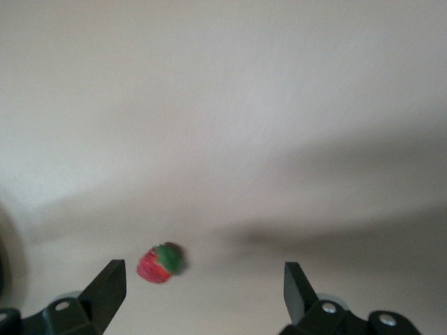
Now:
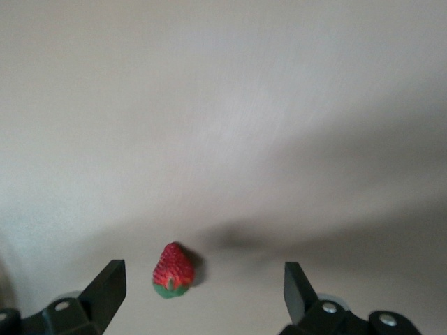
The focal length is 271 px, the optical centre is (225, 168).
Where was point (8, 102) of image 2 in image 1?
[42, 81]
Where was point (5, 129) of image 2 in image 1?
[37, 107]
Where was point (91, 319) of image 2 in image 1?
on the gripper
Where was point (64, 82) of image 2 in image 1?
[102, 69]
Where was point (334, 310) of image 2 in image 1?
on the gripper
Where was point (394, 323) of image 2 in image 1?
on the gripper
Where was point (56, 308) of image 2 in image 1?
on the gripper
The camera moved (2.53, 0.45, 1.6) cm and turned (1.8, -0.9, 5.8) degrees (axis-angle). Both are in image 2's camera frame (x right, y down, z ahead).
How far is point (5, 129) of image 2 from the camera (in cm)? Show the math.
Same point in image 1: (37, 107)
Lens distortion: small
Corrected for the turn = (37, 107) rotated by (-1.8, 0.9, -5.8) degrees = (40, 135)
Parallax in x = 40 - 5 = 35 px
Pixels from centre = 40 - 225 = -185 px
Depth = (focal length × move right - pixels from centre × move ahead) / parallax = (271 × 2.53 - (-185) × 1.6) / 35 = (685.63 - (-296)) / 35 = 981.63 / 35 = 28.0 cm
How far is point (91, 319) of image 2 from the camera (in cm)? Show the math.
Same point in image 1: it moves with the camera, so can't triangulate
Depth by eye ≈ 11.2 cm
